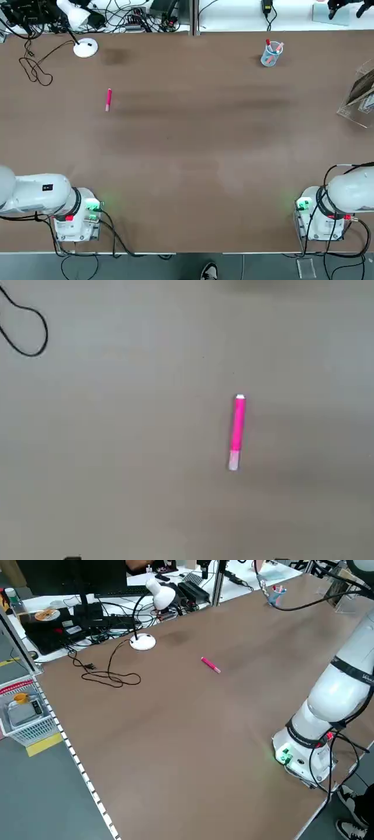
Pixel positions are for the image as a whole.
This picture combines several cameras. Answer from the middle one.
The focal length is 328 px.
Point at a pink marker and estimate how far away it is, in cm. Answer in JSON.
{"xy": [236, 432], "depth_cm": 56.6}
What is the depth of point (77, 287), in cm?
52.2
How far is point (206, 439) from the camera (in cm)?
58.0
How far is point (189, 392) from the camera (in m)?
0.56
